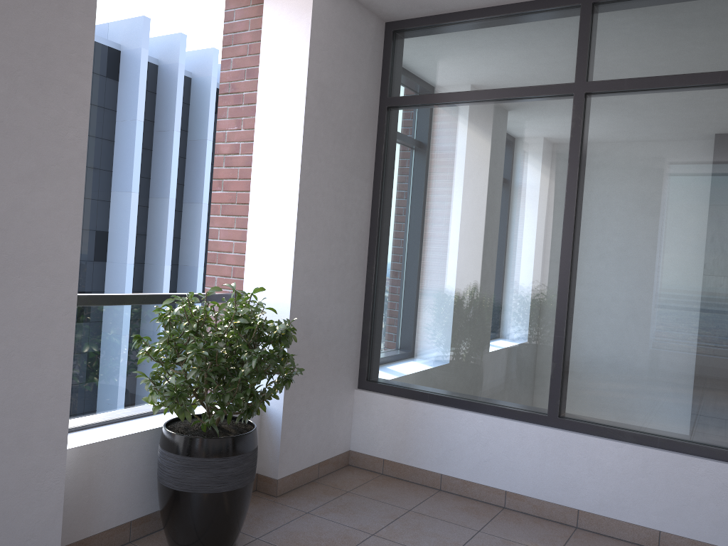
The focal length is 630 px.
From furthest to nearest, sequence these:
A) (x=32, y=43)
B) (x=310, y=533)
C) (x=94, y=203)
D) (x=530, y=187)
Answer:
(x=94, y=203) → (x=530, y=187) → (x=310, y=533) → (x=32, y=43)

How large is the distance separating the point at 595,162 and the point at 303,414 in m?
2.16

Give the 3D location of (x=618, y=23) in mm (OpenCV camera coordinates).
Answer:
(1369, -1339, 3387)

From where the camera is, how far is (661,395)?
324 centimetres

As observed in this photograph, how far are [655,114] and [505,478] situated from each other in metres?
2.14

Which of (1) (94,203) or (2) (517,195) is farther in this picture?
(1) (94,203)

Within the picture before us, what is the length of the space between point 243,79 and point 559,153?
73.3 inches

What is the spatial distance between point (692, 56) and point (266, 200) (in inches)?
92.5

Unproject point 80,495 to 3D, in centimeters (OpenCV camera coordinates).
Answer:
(-117, 92, 260)

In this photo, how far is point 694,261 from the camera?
10.4ft

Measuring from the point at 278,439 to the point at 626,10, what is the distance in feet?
9.81

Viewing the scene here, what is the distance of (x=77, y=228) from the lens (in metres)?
2.33

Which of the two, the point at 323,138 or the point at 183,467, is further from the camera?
the point at 323,138

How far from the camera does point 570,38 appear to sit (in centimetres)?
352

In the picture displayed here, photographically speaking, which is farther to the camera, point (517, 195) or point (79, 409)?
point (517, 195)

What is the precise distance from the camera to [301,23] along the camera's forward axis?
3469 millimetres

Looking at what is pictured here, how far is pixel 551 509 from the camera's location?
3.45 m

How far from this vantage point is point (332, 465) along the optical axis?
396 cm

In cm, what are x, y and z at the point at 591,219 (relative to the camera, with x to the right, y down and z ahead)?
(124, -29, 344)

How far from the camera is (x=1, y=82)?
206 centimetres

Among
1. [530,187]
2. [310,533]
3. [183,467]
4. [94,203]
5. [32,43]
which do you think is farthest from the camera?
[94,203]

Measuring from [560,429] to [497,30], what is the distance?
91.7 inches

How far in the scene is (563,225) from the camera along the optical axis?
11.5ft
